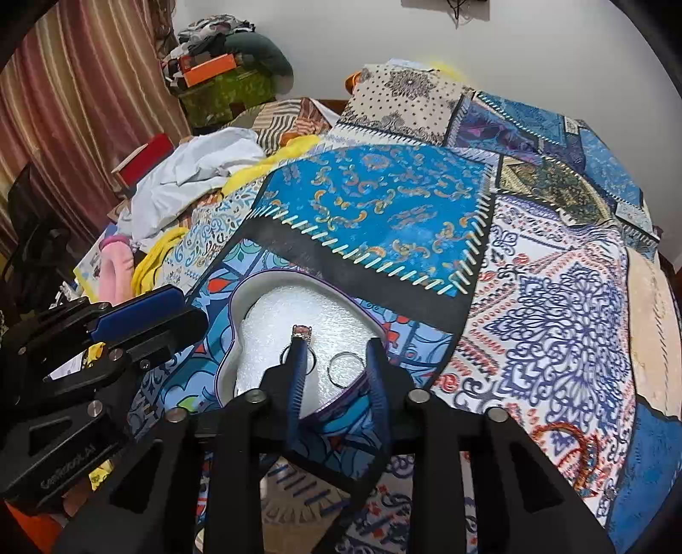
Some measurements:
Operator: Please compare the point at column 463, row 357 and the point at column 396, row 174 and say which is nearer to the camera.
Robot: point at column 463, row 357
Operator: For this image, determine the depth of the point at column 367, row 91. I need it in millimetres. Just the number.
Robot: 448
Operator: Which is further off, the point at column 388, row 269 or the point at column 370, row 375?
Robot: point at column 388, row 269
Operator: Where along the depth axis is the point at column 141, row 418, counting from the camera in millimetres? Just the number.
Robot: 144
Operator: Find the depth of the point at column 387, row 72. I need it in millimetres. Just the number.
Robot: 425
Operator: How far is it from the point at column 370, row 375 over to the point at column 141, row 418 in millimetres? Just the number.
Robot: 183
